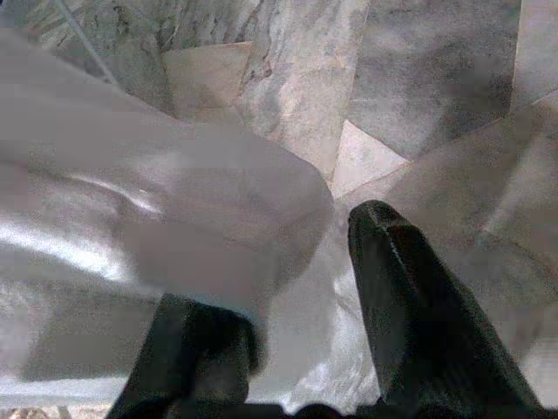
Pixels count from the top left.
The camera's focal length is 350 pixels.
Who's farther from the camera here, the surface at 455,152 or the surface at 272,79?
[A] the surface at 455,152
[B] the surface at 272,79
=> [B] the surface at 272,79
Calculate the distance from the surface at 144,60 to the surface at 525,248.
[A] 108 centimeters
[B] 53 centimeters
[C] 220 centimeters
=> [A] 108 centimeters
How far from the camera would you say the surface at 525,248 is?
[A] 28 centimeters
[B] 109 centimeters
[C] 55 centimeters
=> [C] 55 centimeters
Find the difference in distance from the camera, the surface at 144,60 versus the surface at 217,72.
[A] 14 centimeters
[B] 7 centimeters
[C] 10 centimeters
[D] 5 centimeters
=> [A] 14 centimeters
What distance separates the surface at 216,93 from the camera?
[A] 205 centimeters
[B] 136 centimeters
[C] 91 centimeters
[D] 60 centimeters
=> [C] 91 centimeters
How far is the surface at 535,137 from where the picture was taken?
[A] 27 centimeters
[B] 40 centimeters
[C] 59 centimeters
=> [C] 59 centimeters
